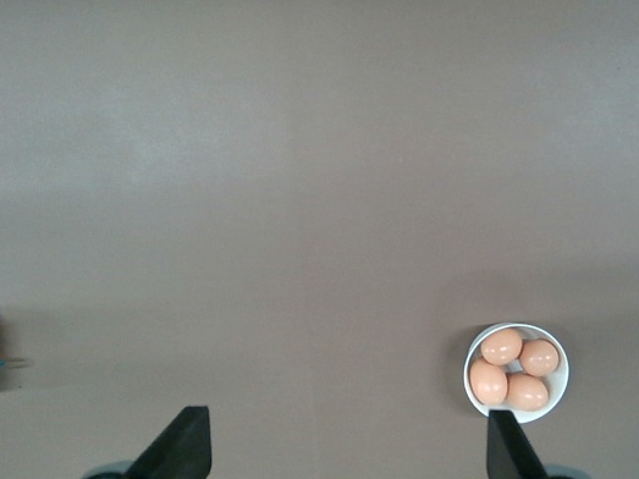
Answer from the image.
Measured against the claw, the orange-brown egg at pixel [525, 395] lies right.
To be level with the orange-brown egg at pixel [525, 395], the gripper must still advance 13 in.
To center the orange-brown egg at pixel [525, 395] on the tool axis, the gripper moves 7 in right and 6 in down.
